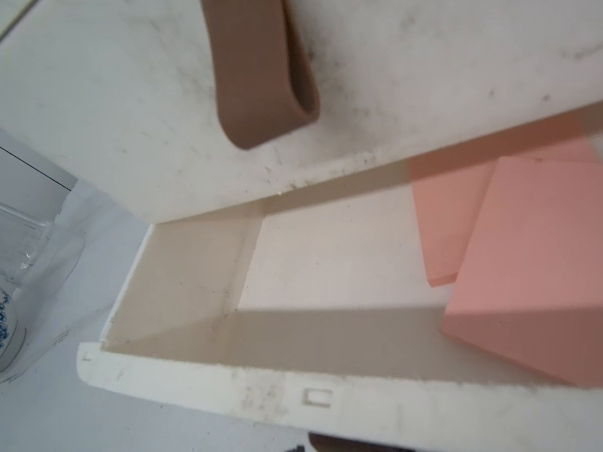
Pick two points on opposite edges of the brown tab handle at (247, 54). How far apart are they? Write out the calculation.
Physical size ≈ 2.0 cm
Edge pixels: (213, 61), (302, 44)
Size in pixels = sqrt((302 - 213)^2 + (61 - 44)^2) = 91 px
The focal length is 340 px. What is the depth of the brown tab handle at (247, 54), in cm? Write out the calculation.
Depth = focal length * physical size / size in pixels = 340 * 2.0 / 91 = 7.5 cm
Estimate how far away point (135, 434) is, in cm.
22.7
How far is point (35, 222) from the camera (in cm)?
38.9
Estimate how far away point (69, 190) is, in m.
0.575
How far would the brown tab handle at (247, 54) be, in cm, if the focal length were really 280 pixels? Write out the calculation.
Depth = focal length * physical size / size in pixels = 280 * 2.0 / 91 = 6.2 cm
